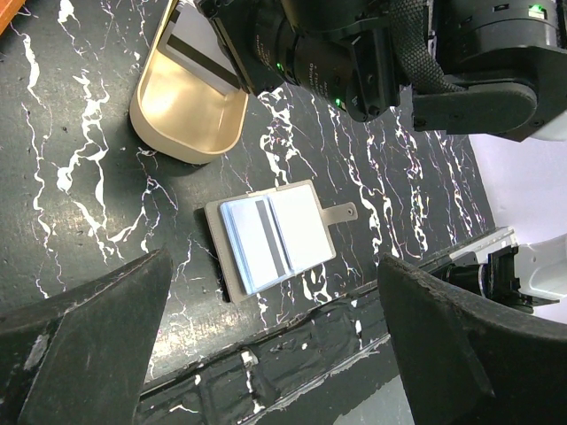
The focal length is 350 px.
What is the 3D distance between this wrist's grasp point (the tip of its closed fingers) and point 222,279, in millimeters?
214

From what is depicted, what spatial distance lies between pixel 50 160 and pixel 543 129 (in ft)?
1.131

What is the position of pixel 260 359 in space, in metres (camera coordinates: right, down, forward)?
(-0.018, 0.150, 0.359)

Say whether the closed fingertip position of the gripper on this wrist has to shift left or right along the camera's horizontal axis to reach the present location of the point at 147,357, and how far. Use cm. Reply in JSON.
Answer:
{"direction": "left", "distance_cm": 4.4}

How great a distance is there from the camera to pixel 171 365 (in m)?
0.308

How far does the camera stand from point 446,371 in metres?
0.087

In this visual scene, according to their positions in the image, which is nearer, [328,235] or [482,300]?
[482,300]

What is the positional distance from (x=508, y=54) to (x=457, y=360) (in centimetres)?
13.7

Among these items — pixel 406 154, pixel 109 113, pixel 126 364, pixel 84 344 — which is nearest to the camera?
pixel 84 344

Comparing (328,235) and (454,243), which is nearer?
(328,235)

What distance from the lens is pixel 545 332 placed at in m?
0.065

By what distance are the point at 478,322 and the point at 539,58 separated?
0.134 m

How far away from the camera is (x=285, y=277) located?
0.381 m

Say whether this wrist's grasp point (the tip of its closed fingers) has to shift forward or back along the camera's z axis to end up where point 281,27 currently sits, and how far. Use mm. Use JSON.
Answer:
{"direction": "forward", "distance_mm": 65}

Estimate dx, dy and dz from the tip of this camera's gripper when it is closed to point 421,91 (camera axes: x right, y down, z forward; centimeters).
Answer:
(7.2, -7.9, 1.8)

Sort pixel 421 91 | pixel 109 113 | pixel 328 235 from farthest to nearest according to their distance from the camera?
pixel 328 235 → pixel 109 113 → pixel 421 91

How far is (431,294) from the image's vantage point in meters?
0.097

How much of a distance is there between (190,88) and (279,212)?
0.536 feet

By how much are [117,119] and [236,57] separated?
0.141 m

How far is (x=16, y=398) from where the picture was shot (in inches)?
2.53

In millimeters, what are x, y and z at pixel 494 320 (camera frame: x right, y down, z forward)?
(48, 23, 75)

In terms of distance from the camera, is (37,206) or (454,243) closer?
(37,206)

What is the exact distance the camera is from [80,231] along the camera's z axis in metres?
0.287

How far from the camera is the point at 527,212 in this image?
2.337 ft

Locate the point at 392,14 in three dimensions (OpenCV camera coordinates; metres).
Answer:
(0.052, -0.090, 0.154)

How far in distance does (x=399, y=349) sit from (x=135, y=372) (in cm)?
9.0

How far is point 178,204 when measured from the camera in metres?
0.340
